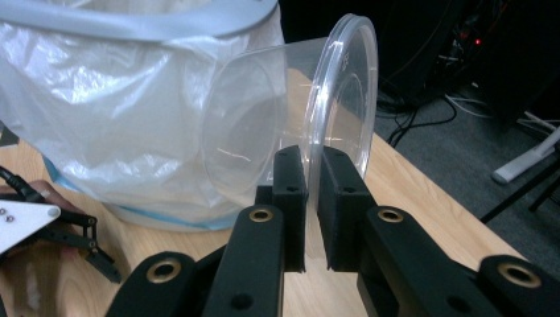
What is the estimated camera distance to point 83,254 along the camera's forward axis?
0.894 ft

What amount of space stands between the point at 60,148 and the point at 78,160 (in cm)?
1.5

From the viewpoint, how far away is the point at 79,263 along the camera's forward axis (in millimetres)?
307

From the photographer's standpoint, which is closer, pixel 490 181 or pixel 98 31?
pixel 98 31

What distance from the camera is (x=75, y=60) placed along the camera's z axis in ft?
0.54

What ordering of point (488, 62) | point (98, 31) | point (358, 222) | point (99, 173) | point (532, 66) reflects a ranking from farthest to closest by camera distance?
point (488, 62) → point (532, 66) → point (99, 173) → point (98, 31) → point (358, 222)

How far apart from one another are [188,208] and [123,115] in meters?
0.11

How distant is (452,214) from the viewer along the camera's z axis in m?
0.40

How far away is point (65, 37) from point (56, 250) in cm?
26.2

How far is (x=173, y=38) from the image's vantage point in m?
0.16

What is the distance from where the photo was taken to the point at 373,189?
0.42 m

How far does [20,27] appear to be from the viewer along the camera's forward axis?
15.8 cm

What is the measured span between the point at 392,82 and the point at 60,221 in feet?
4.99

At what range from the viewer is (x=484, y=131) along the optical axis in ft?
5.13

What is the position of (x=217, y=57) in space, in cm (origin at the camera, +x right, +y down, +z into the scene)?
(-3.6, -5.9, 16.8)

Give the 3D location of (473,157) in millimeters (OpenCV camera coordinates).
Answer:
(956, -1, 1405)

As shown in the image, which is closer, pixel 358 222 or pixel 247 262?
pixel 247 262
